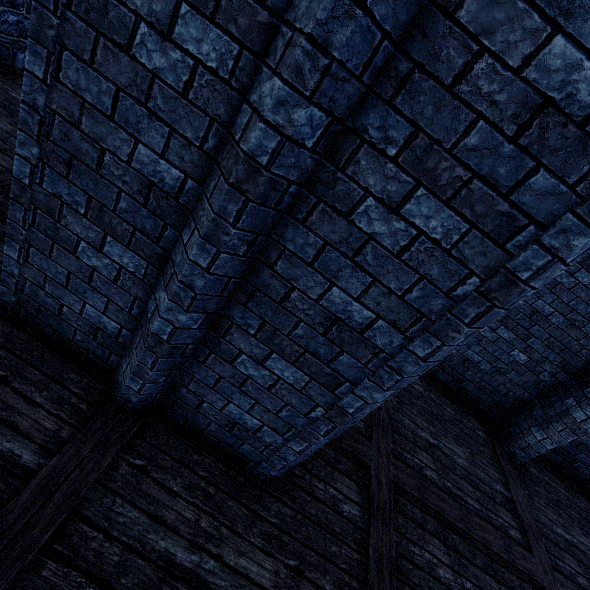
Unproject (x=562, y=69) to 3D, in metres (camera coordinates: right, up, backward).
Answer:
(1.13, 0.95, -1.37)

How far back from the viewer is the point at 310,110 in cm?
150

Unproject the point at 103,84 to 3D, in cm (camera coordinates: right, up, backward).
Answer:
(-111, 122, -181)

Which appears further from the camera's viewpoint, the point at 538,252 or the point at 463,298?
the point at 463,298

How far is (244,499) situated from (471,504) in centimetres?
375

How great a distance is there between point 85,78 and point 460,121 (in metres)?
2.08

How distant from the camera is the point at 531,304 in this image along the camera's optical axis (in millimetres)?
5793

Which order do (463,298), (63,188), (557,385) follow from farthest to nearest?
(557,385) → (63,188) → (463,298)

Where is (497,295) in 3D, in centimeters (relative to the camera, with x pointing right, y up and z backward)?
(116, 0, -186)

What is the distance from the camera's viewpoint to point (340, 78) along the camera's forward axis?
1.44 metres

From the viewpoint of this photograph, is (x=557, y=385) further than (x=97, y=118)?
Yes

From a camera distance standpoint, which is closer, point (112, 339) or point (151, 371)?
point (151, 371)

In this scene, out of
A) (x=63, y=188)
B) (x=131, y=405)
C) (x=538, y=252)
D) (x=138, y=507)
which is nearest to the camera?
(x=538, y=252)

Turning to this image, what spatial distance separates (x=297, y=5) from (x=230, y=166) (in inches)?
29.9

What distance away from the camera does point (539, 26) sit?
132cm

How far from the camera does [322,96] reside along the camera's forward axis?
1.47 m

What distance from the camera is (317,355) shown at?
236cm

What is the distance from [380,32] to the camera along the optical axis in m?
1.37

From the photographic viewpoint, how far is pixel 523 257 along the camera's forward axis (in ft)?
5.67

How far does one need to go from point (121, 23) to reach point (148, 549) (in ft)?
11.2

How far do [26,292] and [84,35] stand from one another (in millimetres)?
2156

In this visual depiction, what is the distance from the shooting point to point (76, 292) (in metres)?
2.64

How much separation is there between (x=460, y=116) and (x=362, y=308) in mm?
1147
